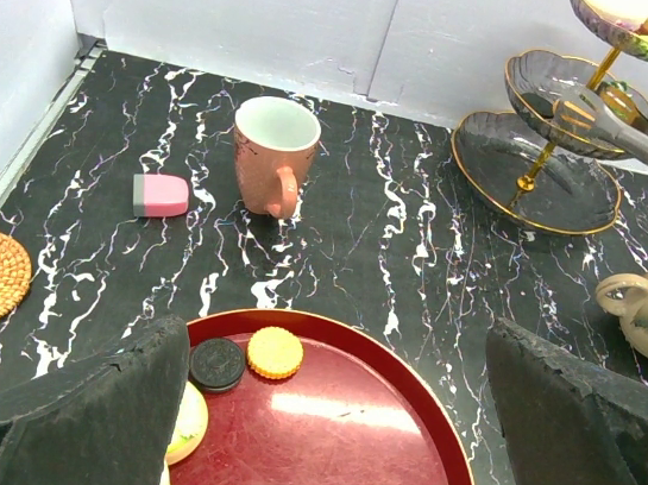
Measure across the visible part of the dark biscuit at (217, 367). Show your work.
Physical span: about 4.6 cm
Edge pixels: (217, 338), (217, 392)
Span in the image = 392 - 338 = 54 px
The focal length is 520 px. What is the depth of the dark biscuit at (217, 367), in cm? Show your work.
Distance from the camera = focal length * physical span / span in the image = 520 * 4.6 / 54 = 44.3 cm
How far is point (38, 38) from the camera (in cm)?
58.3
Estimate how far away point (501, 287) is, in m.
0.57
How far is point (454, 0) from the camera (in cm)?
63.6
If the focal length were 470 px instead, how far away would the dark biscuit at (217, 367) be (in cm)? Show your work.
Distance from the camera = focal length * physical span / span in the image = 470 * 4.6 / 54 = 40.0 cm
